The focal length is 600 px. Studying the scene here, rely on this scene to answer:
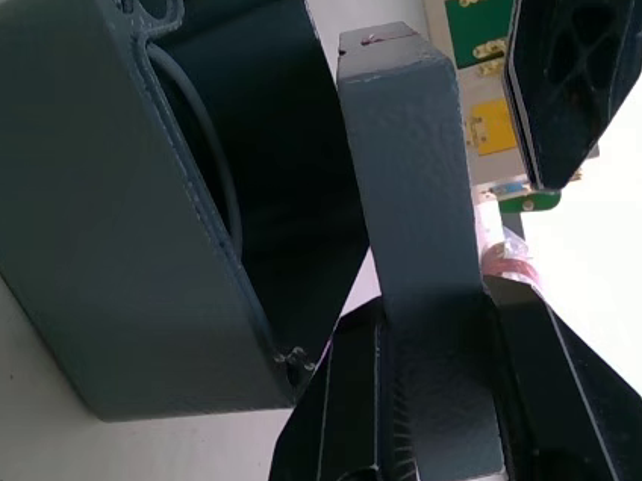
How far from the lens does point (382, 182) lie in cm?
8.1

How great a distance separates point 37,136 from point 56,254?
0.019 m

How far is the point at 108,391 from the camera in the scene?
106 millimetres

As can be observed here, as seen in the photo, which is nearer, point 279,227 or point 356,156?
point 356,156

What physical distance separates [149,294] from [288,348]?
24mm

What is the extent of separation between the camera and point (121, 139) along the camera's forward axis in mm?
84

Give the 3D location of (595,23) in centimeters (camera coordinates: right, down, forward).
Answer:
(5.9, -4.6, 12.5)

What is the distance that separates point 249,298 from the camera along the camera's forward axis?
0.090m

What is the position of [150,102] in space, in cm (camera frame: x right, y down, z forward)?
(-2.3, -1.9, 8.2)

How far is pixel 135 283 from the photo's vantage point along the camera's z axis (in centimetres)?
9.4

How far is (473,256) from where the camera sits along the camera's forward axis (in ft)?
0.276

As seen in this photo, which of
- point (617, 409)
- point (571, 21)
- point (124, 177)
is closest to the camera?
point (617, 409)

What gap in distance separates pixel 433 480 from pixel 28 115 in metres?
0.085

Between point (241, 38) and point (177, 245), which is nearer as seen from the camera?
point (177, 245)

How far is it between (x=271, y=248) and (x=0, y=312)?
2.71 inches

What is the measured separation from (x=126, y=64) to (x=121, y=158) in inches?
0.52

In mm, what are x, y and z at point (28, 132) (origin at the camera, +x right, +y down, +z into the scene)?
(-42, -15, 87)

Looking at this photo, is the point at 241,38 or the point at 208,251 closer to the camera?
the point at 208,251

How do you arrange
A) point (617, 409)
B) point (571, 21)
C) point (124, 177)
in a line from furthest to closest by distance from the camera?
point (571, 21)
point (124, 177)
point (617, 409)

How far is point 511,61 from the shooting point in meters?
0.137

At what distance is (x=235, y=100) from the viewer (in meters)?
0.151

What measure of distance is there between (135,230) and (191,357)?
2.3cm

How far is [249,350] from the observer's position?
0.304 ft
